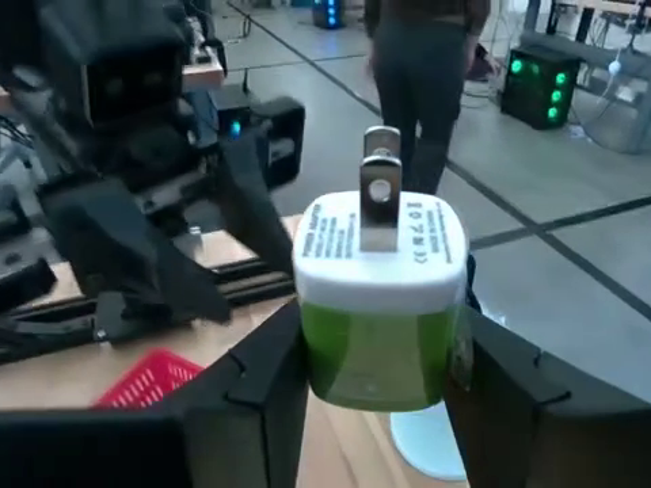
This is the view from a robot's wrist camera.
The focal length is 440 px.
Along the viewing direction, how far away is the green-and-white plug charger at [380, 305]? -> 7.3cm
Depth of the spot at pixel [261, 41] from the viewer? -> 550.7cm
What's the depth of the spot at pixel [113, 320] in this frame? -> 53.8cm
